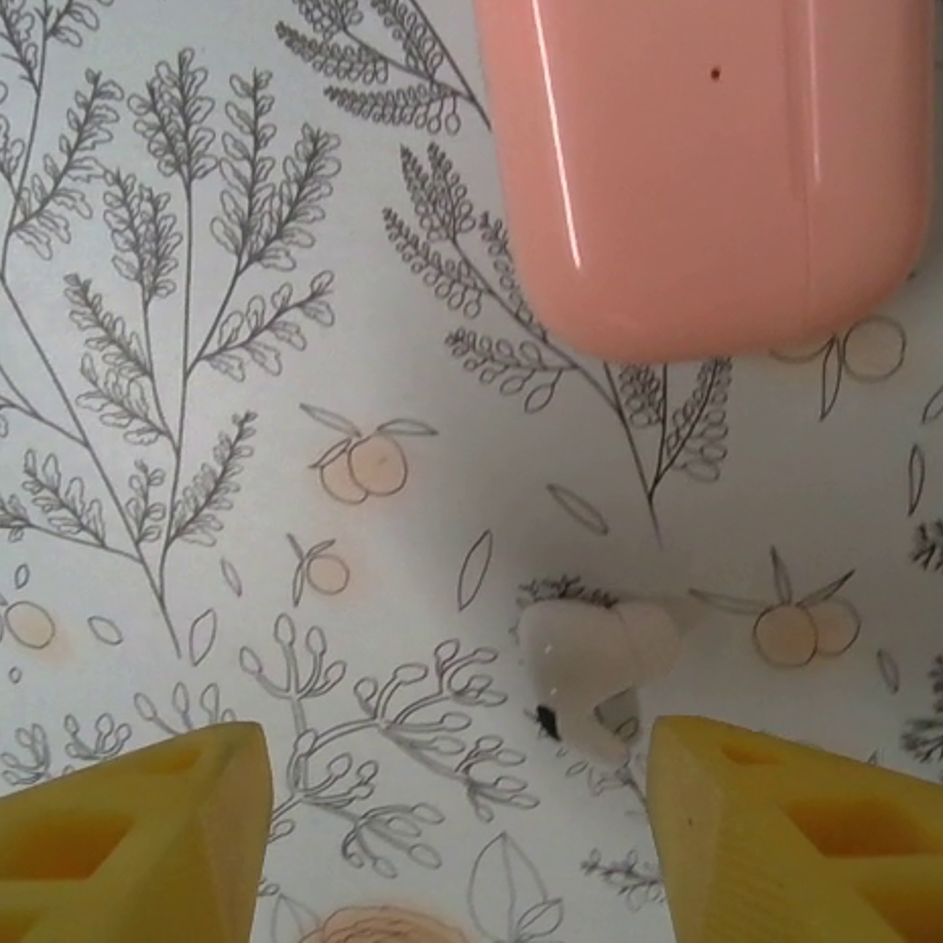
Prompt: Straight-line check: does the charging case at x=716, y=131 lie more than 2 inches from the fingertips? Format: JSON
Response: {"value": true}

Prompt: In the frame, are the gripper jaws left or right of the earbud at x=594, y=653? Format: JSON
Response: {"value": "left"}

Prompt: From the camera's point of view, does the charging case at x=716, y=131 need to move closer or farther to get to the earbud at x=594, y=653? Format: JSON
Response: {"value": "farther"}

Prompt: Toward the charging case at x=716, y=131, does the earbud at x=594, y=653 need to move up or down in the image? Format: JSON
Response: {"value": "up"}

